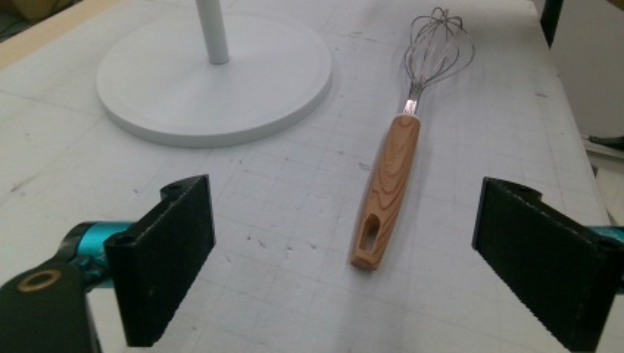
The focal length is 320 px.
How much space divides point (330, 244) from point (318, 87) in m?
0.148

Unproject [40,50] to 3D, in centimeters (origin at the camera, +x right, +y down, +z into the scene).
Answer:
(-27.8, -12.9, 32.5)

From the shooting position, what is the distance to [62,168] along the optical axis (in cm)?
22.3

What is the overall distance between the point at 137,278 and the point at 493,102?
0.318 m

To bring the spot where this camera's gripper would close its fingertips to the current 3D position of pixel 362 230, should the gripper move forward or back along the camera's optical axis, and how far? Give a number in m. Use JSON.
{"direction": "forward", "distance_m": 0.071}

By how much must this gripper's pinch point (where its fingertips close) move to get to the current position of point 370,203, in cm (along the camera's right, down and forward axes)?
(2.5, 1.0, 8.0)

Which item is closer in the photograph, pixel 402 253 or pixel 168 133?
pixel 402 253

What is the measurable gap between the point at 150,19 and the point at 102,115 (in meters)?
0.177

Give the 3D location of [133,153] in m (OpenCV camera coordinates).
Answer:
(-0.131, -0.016, 0.235)

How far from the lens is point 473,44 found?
36.2cm

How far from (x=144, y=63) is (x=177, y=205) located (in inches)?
10.56

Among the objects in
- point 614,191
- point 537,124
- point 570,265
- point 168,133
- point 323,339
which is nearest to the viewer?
point 570,265

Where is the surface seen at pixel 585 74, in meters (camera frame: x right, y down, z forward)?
(1.171, -0.433, 1.348)

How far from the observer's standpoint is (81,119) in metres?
0.258

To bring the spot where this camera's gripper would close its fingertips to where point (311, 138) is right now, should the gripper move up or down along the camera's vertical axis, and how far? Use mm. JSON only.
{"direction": "up", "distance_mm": 36}

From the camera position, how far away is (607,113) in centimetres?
139.4

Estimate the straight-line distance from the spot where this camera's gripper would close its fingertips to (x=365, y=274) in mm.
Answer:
85

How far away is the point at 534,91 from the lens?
12.02 inches

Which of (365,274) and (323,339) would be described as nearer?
(323,339)

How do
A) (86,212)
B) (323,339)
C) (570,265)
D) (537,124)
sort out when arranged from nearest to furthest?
(570,265) → (323,339) → (86,212) → (537,124)

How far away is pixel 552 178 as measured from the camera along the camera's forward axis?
9.14 inches

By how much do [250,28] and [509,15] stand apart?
1.150 feet

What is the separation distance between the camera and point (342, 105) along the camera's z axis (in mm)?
285

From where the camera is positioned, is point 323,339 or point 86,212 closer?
point 323,339

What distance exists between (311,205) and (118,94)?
0.619 feet

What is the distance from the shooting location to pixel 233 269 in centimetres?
17.8

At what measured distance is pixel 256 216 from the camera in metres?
0.202
